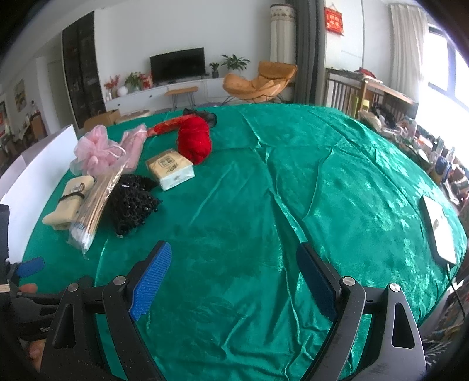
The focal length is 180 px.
the small tissue pack width across (centimeters)	5.5
true distance the small tissue pack located at (170,169) to the red yarn ball located at (195,140) (centimeters)	6.4
